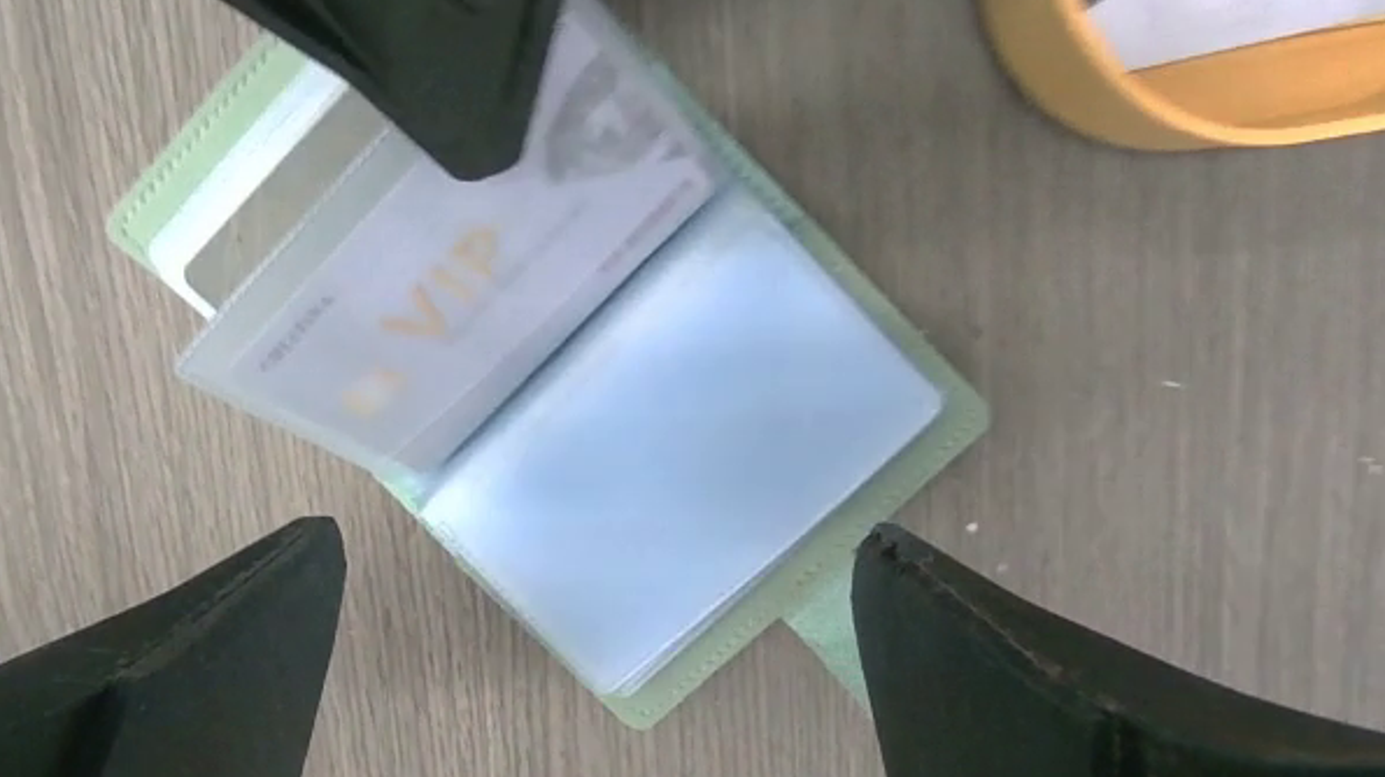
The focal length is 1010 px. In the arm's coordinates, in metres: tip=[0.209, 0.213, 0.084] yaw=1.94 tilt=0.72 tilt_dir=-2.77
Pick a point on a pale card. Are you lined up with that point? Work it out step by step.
Pale card: pixel (452, 305)
Going straight down, the gripper lands at: (594, 467)
Error right in the picture ≈ -0.026 m
Error up in the picture ≈ 0.034 m
Picture right, in the arm's axes = (cos(yaw), sin(yaw)) = (cos(1.94), sin(1.94)) = (-0.361, 0.933)
Picture up, in the arm's axes = (-sin(yaw), cos(yaw)) = (-0.933, -0.361)
Move = error right · picture right + error up · picture up = -0.026 · (-0.361, 0.933) + 0.034 · (-0.933, -0.361) = (-0.022, -0.037) m
Target = tip + move = (0.209, 0.213) + (-0.022, -0.037) = (0.187, 0.176) m
Length of the move = √((-0.022)² + (-0.037)²) = 0.043 m
Lined up (within 0.02 m)? 0.043 ≥ 0.02, so no
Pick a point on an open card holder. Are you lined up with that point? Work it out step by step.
Open card holder: pixel (708, 436)
Going straight down, the gripper lands at: (594, 467)
Error right in the picture ≈ 0.023 m
Error up in the picture ≈ 0.007 m
Picture right, in the arm's axes = (cos(yaw), sin(yaw)) = (cos(1.94), sin(1.94)) = (-0.361, 0.933)
Picture up, in the arm's axes = (-sin(yaw), cos(yaw)) = (-0.933, -0.361)
Move = error right · picture right + error up · picture up = 0.023 · (-0.361, 0.933) + 0.007 · (-0.933, -0.361) = (-0.015, 0.019) m
Target = tip + move = (0.209, 0.213) + (-0.015, 0.019) = (0.194, 0.232) m
Length of the move = √((-0.015)² + 0.019²) = 0.024 m
Lined up (within 0.02 m)? 0.024 ≥ 0.02, so no
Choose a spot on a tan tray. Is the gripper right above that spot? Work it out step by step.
Tan tray: pixel (1125, 96)
Going straight down, the gripper lands at: (594, 467)
Error right in the picture ≈ 0.085 m
Error up in the picture ≈ 0.068 m
Picture right, in the arm's axes = (cos(yaw), sin(yaw)) = (cos(1.94), sin(1.94)) = (-0.361, 0.933)
Picture up, in the arm's axes = (-sin(yaw), cos(yaw)) = (-0.933, -0.361)
Move = error right · picture right + error up · picture up = 0.085 · (-0.361, 0.933) + 0.068 · (-0.933, -0.361) = (-0.094, 0.055) m
Target = tip + move = (0.209, 0.213) + (-0.094, 0.055) = (0.115, 0.268) m
Length of the move = √((-0.094)² + 0.055²) = 0.109 m
Lined up (within 0.02 m)? 0.109 ≥ 0.02, so no
